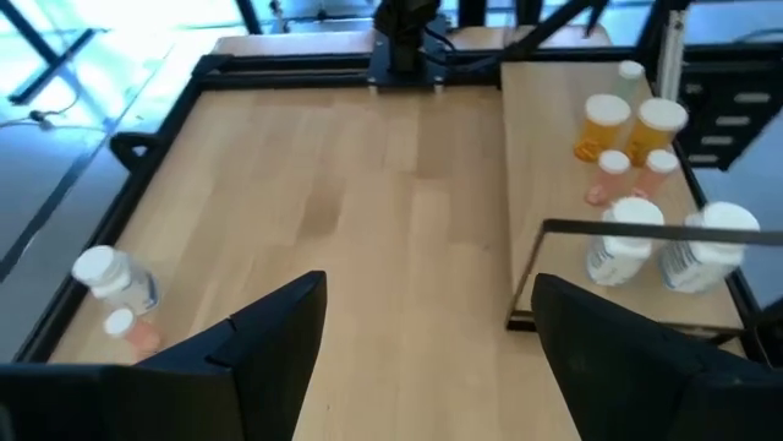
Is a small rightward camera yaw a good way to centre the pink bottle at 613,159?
yes

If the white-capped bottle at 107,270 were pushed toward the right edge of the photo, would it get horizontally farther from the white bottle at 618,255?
no

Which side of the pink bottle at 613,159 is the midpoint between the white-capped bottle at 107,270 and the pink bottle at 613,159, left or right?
left

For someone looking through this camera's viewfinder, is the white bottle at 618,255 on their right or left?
right

